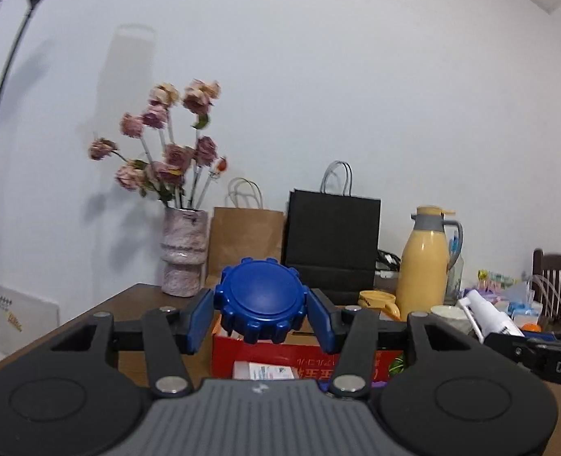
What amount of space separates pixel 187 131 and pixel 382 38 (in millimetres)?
783

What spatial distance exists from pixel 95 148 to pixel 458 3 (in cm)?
162.2

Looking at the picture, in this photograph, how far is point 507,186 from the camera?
0.97 m

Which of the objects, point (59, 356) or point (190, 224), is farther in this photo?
point (190, 224)

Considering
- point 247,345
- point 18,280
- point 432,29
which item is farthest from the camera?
point 432,29

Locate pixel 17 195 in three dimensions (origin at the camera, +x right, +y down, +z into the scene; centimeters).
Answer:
(-100.4, -11.9, 83.3)

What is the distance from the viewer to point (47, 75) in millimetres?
829

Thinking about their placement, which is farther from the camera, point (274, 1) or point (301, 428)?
point (274, 1)

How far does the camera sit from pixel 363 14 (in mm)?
914

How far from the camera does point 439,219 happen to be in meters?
0.71

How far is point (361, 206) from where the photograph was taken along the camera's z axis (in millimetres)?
810

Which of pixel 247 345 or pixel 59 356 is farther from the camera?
pixel 247 345

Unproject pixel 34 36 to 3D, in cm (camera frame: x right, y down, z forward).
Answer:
(-108.7, -86.0, 80.9)

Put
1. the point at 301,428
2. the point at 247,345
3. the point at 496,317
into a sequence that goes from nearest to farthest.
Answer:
1. the point at 301,428
2. the point at 496,317
3. the point at 247,345

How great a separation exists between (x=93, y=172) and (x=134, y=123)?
318mm

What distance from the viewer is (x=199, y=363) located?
42.8 centimetres

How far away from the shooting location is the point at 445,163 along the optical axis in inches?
37.11

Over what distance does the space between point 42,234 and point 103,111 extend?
1.634 feet

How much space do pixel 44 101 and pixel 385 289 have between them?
4.504 ft

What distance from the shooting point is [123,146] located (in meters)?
0.86

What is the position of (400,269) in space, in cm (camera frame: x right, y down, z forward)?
(32.3, 11.3, 76.4)

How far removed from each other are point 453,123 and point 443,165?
179 millimetres

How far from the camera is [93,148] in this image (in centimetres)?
68.7
